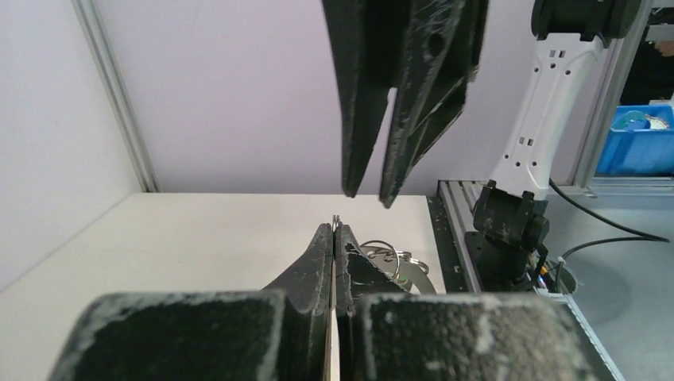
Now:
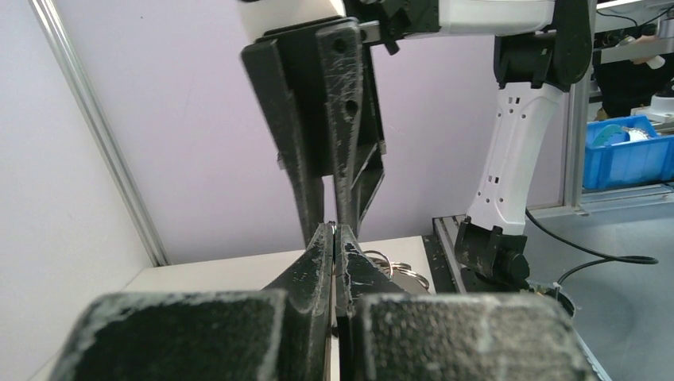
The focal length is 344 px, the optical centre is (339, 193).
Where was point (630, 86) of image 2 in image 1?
[651, 79]
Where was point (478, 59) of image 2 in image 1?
[522, 15]
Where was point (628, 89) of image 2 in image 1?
[648, 81]
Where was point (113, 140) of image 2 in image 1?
[107, 45]
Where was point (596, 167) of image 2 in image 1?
[612, 152]
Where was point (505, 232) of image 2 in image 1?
[535, 198]
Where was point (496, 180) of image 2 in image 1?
[529, 142]
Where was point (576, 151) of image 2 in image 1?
[600, 128]
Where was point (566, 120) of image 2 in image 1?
[597, 96]
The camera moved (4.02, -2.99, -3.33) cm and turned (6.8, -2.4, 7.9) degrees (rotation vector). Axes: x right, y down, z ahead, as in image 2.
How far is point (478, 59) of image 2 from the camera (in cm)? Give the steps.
In image 1: (522, 15)
Lens distortion: small
With the camera's turn undone = (522, 15) rotated by (-6.8, 2.4, -7.9) degrees = (507, 38)
Parallax in x = 507 − 478 = 29 px
Pixels from centre = 507 − 339 = 168 px
Depth = (focal length × move right − pixels from centre × move ahead) ÷ parallax = (344 × 4.02 − 168 × (-3.33)) ÷ 29 = (1382.88 − (-559.44)) ÷ 29 = 1942.32 ÷ 29 = 67.0 cm
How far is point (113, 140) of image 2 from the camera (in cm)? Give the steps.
In image 1: (107, 45)
Lens distortion: small
With the camera's turn undone = (107, 45) rotated by (-6.8, 2.4, -7.9) degrees = (121, 124)
Parallax in y = 124 − 140 = -16 px
Pixels from centre = 124 − 193 = -69 px
Depth = (focal length × move down − pixels from centre × move ahead) ÷ parallax = (344 × (-2.99) − (-69) × (-3.33)) ÷ (-16) = (-1028.56 − 229.77) ÷ (-16) = -1258.33 ÷ (-16) = 78.6 cm
